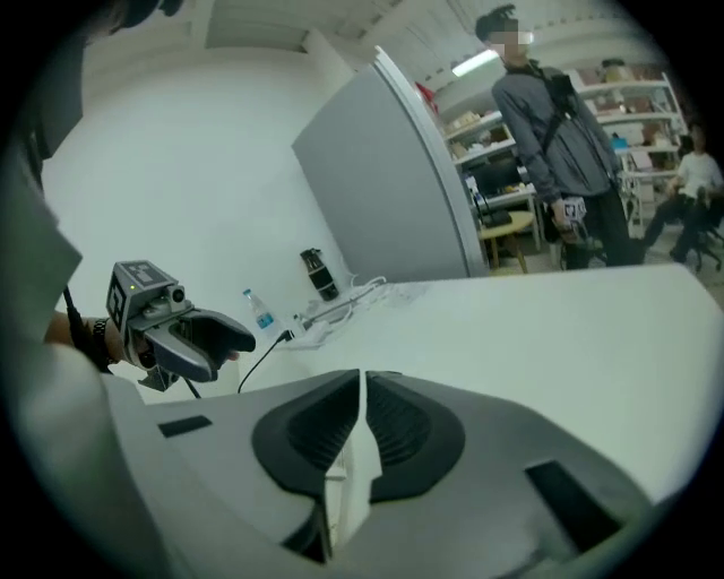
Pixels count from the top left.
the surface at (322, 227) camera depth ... 0.817m
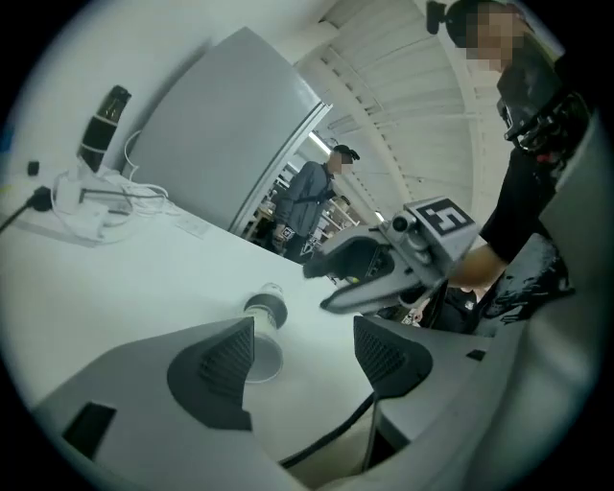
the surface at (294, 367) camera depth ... 0.201m
